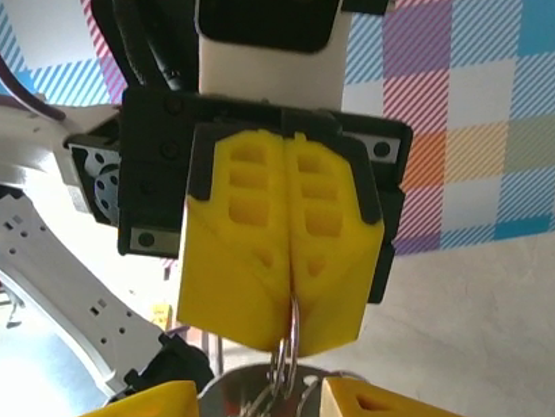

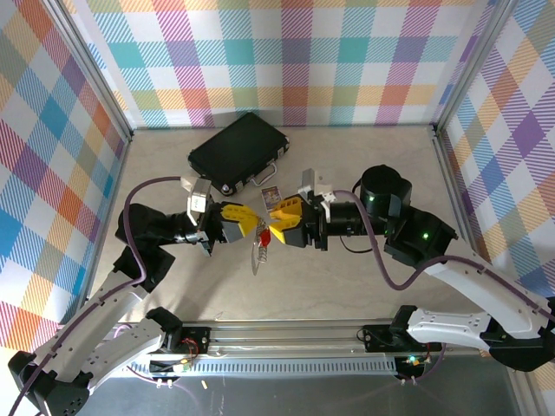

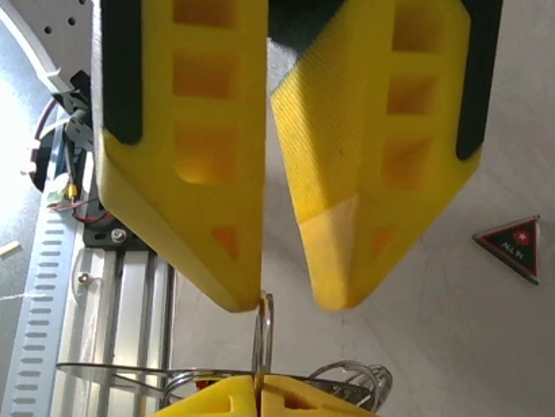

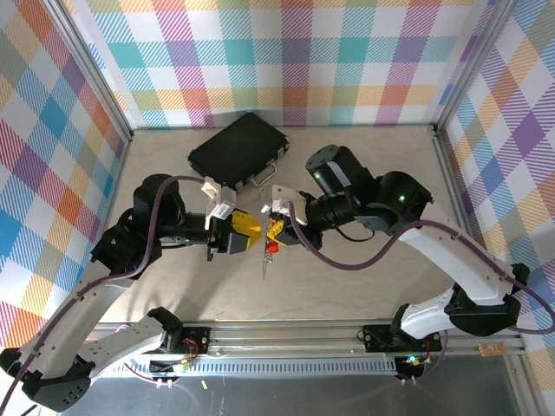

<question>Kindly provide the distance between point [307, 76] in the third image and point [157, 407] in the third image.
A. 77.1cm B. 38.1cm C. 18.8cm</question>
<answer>B.</answer>
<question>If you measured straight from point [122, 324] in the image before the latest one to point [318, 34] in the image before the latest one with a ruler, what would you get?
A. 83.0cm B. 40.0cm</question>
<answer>B.</answer>
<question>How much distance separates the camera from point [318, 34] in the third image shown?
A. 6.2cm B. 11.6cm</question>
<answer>B.</answer>
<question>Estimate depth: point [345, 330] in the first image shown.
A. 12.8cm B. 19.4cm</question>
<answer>A.</answer>
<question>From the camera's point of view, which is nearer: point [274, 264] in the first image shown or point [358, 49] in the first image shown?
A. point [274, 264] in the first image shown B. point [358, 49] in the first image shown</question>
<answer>A.</answer>
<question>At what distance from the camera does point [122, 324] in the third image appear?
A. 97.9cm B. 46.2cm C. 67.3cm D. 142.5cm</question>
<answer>B.</answer>
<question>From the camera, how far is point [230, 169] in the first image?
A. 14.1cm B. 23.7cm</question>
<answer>A.</answer>
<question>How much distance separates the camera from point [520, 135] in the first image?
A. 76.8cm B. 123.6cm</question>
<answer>A.</answer>
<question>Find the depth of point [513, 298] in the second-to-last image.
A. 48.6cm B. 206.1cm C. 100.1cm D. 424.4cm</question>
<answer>A.</answer>
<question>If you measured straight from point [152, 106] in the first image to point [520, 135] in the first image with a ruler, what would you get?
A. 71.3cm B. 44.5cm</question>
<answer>A.</answer>
